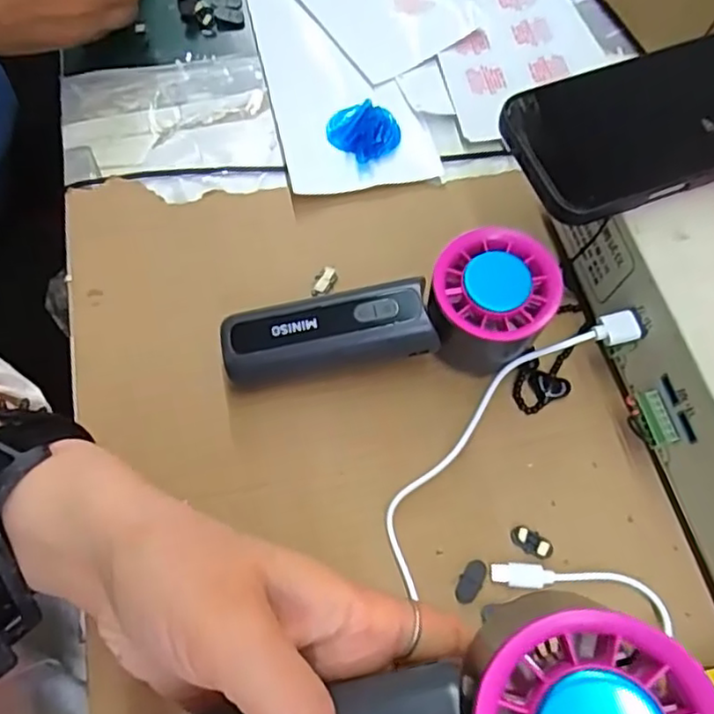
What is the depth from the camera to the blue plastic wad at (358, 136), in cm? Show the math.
Edge pixels: (329, 144), (395, 117)
Physical size across the view ≈ 4.2 cm
Apparent size = sqrt((395 - 329)^2 + (144 - 117)^2) = 71 px
Focal length ≈ 640 px
Depth = focal length * physical size / apparent size = 640 * 4.2 / 71 = 37.9 cm
